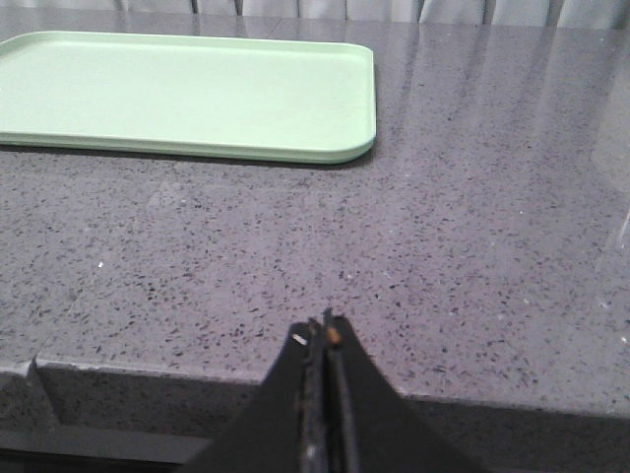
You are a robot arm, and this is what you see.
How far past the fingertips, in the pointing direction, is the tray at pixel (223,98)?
31 centimeters.

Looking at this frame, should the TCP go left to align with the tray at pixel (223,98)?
Yes.

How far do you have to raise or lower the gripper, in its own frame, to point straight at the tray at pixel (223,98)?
3 centimeters up.

